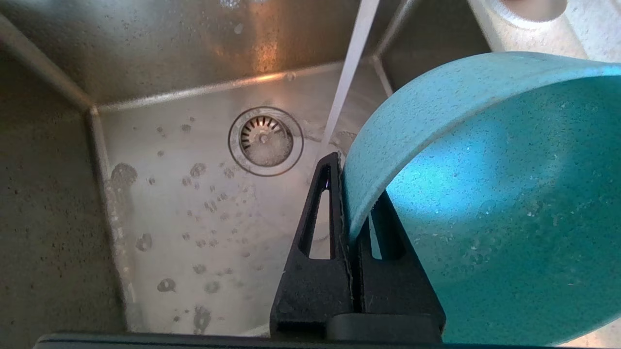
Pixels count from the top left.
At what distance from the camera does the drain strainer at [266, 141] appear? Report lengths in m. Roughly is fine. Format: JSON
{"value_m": 0.53}
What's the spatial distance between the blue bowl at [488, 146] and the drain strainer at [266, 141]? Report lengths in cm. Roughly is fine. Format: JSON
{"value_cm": 42}
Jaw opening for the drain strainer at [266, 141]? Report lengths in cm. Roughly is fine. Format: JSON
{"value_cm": 12}
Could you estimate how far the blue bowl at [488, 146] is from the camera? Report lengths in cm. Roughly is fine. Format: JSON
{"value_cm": 15}
